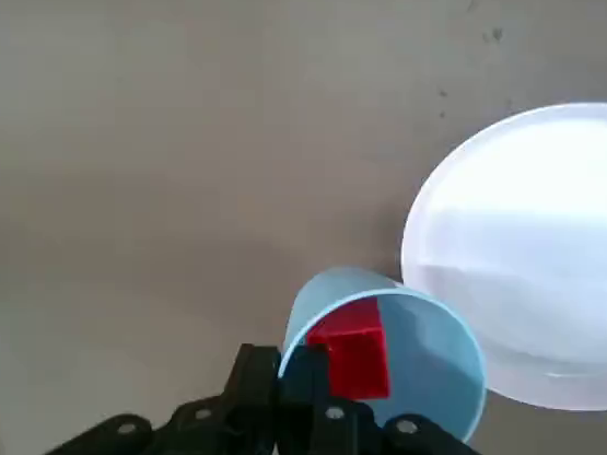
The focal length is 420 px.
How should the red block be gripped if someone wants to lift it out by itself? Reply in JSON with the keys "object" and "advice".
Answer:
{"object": "red block", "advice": "Grip it firmly on two opposite flat sides and lift it straight out."}
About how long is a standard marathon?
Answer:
A standard marathon is about 42.2 kilometres long.
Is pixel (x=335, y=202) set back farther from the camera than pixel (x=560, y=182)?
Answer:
Yep
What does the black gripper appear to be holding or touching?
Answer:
A light blue cup
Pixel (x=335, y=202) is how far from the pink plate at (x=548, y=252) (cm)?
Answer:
13.8 cm
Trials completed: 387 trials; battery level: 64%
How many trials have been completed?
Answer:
387 trials
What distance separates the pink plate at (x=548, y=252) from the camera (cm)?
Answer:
24.6 cm
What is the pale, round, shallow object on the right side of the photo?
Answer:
It is a plate.
